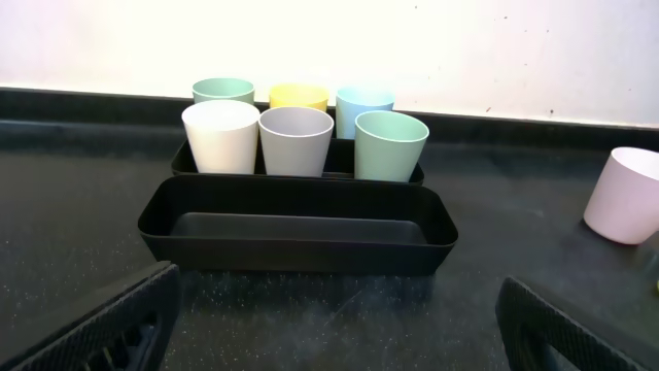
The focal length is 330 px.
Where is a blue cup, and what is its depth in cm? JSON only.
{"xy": [351, 104], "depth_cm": 40.1}
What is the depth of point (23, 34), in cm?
42.8
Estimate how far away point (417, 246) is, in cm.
26.3
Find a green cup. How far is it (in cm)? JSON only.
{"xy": [385, 155], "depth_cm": 32.9}
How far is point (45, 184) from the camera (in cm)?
36.5
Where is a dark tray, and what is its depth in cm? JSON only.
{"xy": [237, 223], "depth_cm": 33.3}
